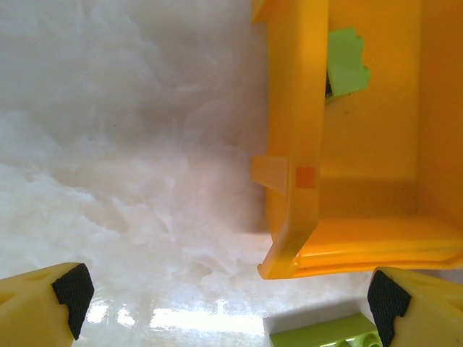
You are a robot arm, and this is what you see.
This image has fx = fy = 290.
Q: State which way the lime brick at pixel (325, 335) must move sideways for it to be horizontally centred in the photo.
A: Left.
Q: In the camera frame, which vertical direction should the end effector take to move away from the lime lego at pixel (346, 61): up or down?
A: Down.
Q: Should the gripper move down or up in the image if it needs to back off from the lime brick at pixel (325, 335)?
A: Up.
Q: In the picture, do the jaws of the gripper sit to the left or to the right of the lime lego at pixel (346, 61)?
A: Left.
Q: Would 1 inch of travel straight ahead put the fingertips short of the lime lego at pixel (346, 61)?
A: Yes.
